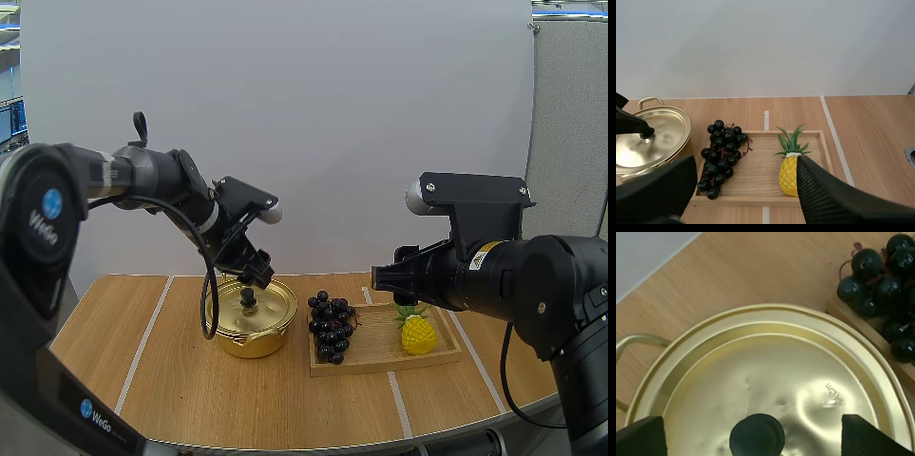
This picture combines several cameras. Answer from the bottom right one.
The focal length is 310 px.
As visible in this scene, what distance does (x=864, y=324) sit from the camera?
23.5 cm

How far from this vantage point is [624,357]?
0.290m

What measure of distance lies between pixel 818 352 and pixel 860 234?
15.4 centimetres

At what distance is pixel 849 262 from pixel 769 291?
7.8cm

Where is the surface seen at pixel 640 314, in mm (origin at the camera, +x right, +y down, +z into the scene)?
(-118, -28, 300)

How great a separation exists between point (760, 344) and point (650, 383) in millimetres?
72

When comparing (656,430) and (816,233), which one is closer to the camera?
(656,430)

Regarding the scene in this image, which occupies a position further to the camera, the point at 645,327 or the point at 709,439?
the point at 645,327

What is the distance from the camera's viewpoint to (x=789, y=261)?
289 mm

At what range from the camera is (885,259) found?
9.29 inches

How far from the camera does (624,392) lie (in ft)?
0.920

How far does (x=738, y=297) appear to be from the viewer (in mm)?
288

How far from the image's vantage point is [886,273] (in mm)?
218

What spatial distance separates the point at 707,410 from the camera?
7.44 inches

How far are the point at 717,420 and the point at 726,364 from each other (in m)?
0.035

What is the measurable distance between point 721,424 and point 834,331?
8.7cm

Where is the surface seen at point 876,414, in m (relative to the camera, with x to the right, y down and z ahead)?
(0.064, 0.040, 0.173)

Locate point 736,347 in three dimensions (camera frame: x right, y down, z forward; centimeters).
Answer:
(-1.8, 0.2, 20.0)

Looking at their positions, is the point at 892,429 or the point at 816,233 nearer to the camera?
the point at 892,429

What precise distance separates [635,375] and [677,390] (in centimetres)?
10.5

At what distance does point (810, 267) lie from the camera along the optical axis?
28.4 centimetres

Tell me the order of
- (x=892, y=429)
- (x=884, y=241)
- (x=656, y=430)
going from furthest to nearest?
(x=884, y=241), (x=892, y=429), (x=656, y=430)

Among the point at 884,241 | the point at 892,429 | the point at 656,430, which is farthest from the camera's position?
the point at 884,241
